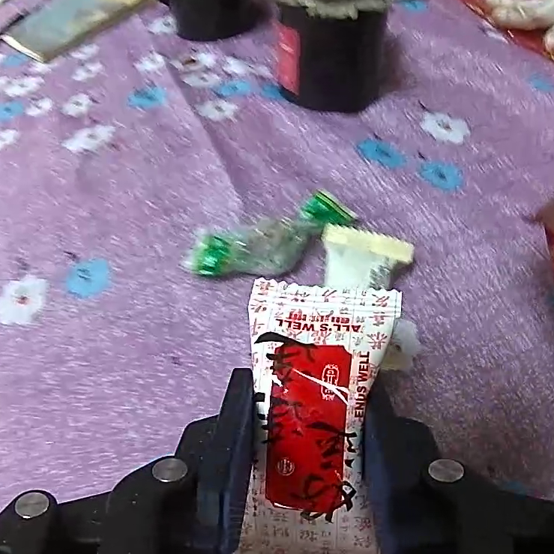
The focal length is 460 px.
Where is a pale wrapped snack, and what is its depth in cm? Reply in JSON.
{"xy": [363, 259], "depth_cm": 17.3}
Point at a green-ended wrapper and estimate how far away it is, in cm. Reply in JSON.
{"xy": [269, 238], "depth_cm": 17.2}
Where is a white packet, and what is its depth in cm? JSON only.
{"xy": [310, 419], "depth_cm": 10.3}
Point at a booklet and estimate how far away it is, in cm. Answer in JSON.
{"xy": [79, 17], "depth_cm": 28.7}
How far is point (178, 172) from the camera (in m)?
0.203
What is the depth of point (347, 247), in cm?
17.5
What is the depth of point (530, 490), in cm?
13.7
